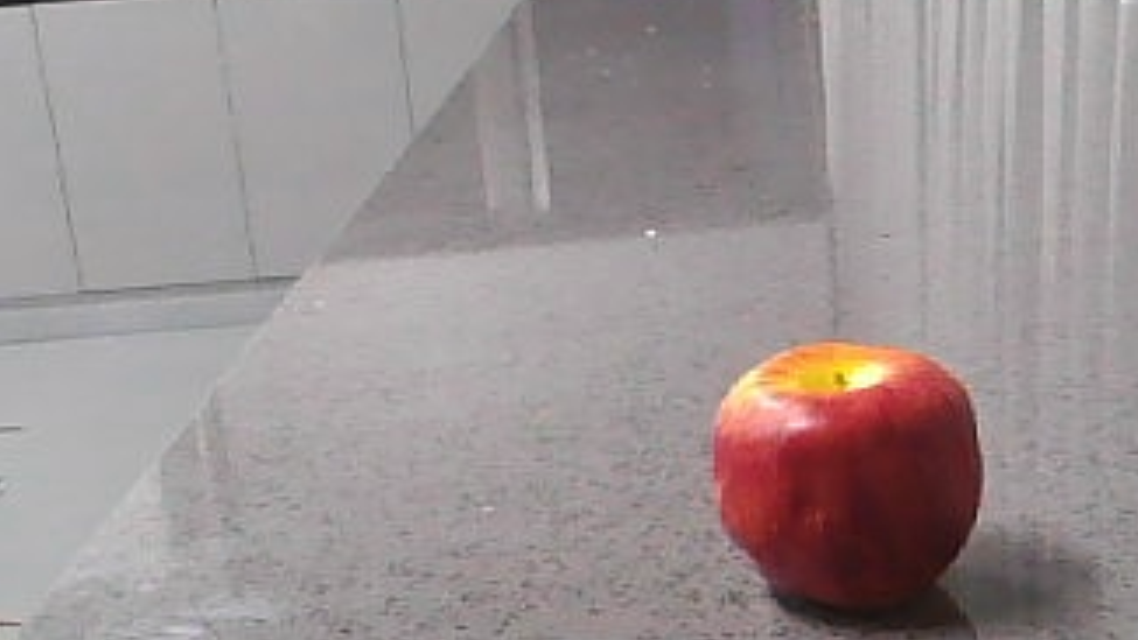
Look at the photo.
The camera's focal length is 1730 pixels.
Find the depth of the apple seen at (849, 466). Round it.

43 cm

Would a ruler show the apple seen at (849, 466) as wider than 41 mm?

yep

